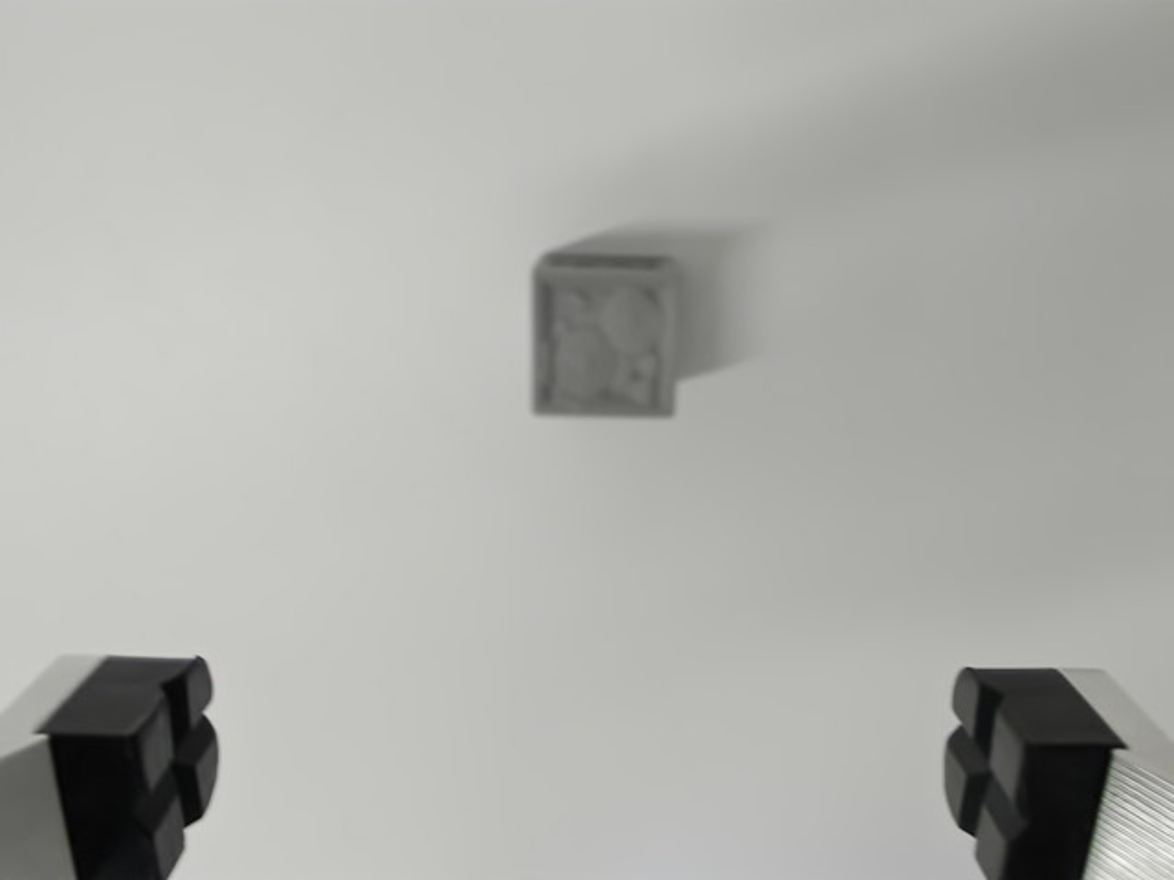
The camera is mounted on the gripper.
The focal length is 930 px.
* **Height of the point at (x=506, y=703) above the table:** 0.0 cm
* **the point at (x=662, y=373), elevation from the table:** 5.0 cm
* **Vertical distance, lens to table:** 38.3 cm
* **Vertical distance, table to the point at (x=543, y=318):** 5.0 cm
